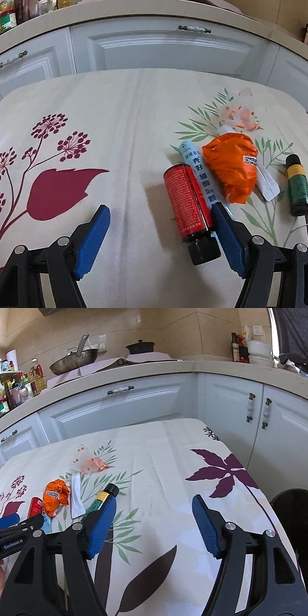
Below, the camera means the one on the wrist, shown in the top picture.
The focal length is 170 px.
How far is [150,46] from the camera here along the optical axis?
46.6cm

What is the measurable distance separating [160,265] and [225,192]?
2.81 inches

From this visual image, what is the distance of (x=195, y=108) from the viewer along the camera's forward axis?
21.7 centimetres

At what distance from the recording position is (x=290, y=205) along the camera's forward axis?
4.65 inches

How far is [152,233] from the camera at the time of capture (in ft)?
0.361

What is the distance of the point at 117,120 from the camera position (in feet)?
0.642

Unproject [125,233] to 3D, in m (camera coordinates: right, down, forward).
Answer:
(-0.021, 0.057, 0.109)

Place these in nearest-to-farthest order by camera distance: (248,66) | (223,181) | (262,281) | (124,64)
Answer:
(262,281), (223,181), (124,64), (248,66)

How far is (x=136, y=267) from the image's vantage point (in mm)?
93

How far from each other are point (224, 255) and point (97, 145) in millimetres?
154

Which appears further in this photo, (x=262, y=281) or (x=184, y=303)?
(x=184, y=303)

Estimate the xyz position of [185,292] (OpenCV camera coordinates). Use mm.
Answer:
(20, 90, 81)

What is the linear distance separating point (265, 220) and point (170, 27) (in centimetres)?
56.3

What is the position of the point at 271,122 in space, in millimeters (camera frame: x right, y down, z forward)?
(183, -52, 211)

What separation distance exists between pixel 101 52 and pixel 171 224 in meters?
0.523

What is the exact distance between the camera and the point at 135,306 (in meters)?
0.073

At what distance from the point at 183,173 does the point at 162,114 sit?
4.20 inches

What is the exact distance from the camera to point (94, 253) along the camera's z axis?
0.080m

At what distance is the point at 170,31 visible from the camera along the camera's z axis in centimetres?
44.0

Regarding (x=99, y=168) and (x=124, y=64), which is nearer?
(x=99, y=168)

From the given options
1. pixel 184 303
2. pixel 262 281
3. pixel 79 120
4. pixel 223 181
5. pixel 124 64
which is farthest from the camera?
pixel 124 64

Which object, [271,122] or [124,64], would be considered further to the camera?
[124,64]

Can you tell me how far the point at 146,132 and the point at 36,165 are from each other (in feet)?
0.419
